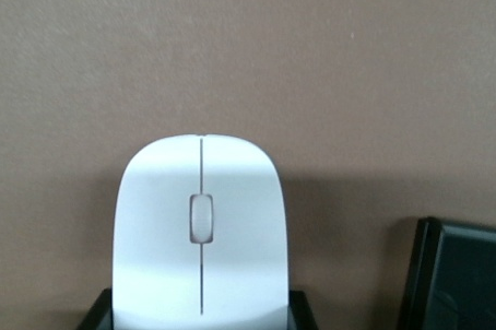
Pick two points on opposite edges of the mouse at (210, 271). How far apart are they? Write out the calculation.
Physical size ~ 5.7 cm
Opposite edges: (113, 271), (286, 271)
Apparent size = 286 - 113 = 173 px
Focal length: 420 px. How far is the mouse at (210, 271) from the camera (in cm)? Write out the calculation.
Distance = focal length * physical size / apparent size = 420 * 5.7 / 173 = 13.8 cm
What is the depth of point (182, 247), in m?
0.141
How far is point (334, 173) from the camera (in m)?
0.163
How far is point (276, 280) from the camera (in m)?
0.142
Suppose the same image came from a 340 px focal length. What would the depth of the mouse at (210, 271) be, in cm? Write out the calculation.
Distance = focal length * physical size / apparent size = 340 * 5.7 / 173 = 11.2 cm
